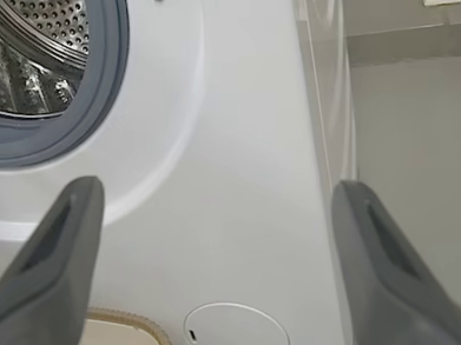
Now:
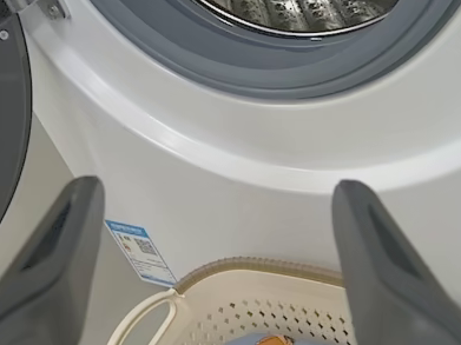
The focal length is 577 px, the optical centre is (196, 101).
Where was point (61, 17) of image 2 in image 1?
out of view
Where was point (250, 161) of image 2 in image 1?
out of view
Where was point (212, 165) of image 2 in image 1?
out of view
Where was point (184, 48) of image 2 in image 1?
out of view
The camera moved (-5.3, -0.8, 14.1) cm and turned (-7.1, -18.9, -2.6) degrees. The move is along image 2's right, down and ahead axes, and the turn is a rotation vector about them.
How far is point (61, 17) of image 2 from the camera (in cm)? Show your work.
In image 1: out of view, so can't triangulate
Estimated depth: about 48.4 cm
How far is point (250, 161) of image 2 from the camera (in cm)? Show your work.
In image 1: out of view, so can't triangulate
Estimated depth: about 47.6 cm
